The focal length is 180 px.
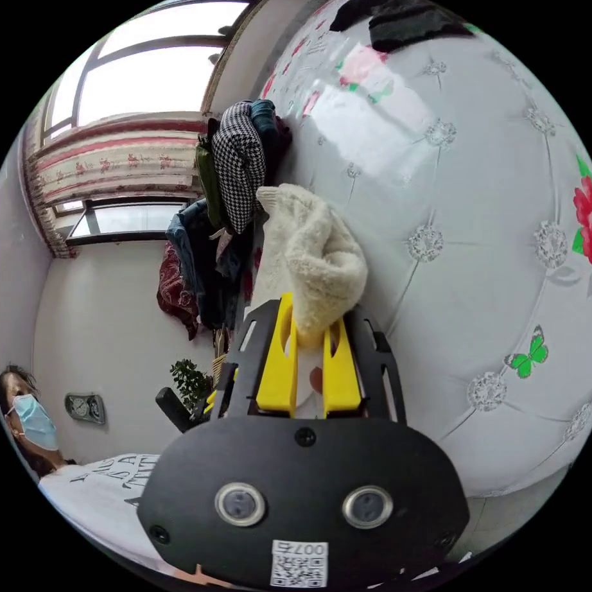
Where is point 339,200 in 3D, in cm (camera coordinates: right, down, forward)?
(6.3, -13.9, 23.8)

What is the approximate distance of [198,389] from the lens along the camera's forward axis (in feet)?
3.713

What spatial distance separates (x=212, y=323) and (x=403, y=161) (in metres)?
1.098

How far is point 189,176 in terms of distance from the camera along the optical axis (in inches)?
51.95

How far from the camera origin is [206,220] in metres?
0.588

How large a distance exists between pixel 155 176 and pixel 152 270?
1.008 m

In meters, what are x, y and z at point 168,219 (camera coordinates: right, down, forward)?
(-1.434, -0.851, 1.629)

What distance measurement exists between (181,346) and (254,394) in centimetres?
193.2

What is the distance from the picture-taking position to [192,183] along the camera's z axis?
4.508 ft

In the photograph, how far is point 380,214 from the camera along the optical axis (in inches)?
7.03

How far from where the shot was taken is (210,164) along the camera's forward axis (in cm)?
33.6

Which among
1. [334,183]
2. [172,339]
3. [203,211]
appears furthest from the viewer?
[172,339]

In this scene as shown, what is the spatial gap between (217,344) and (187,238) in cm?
102.3

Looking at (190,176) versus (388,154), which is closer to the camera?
(388,154)

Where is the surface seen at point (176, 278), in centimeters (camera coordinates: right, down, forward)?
(-106.5, -15.8, 140.9)

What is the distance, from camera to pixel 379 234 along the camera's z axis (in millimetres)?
181

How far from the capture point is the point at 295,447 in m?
0.041

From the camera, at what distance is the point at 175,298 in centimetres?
141.5

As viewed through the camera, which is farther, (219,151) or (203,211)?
(203,211)

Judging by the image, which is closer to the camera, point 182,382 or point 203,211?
point 203,211

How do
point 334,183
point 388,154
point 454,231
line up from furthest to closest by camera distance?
point 334,183
point 388,154
point 454,231

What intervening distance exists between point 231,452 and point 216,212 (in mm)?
563

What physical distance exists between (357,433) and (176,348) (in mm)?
1970
